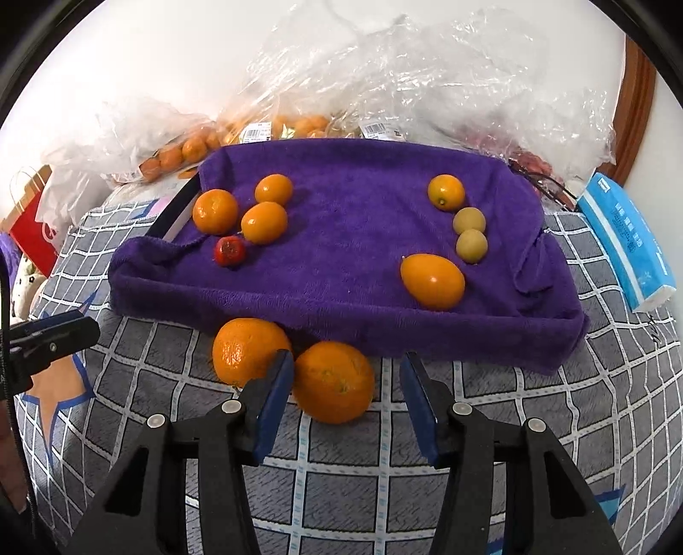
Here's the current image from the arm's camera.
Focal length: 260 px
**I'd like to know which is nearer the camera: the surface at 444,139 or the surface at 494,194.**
the surface at 494,194

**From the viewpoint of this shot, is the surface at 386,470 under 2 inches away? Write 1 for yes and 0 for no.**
0

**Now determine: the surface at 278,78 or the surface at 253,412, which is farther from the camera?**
the surface at 278,78

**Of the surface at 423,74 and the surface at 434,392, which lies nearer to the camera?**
the surface at 434,392

